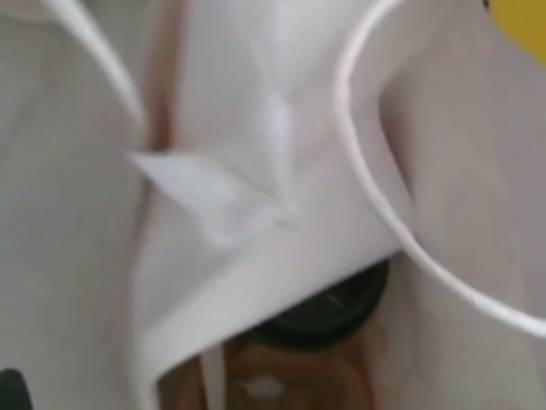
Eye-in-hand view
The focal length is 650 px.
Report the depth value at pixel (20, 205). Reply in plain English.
About 40.6 cm from the camera.
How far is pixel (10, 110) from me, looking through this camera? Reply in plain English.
It's roughly 42.3 cm from the lens.
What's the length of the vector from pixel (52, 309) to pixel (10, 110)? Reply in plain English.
Close to 13.0 cm.
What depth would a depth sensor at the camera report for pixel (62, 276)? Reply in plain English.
Maybe 39.8 cm.
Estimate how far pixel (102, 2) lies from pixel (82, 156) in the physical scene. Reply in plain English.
Straight line: 11.8 cm.
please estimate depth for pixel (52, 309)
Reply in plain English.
Approximately 39.1 cm.
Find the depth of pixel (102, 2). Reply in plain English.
Approximately 46.1 cm.
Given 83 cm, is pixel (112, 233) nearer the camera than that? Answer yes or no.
Yes
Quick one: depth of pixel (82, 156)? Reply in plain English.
About 42.3 cm from the camera.
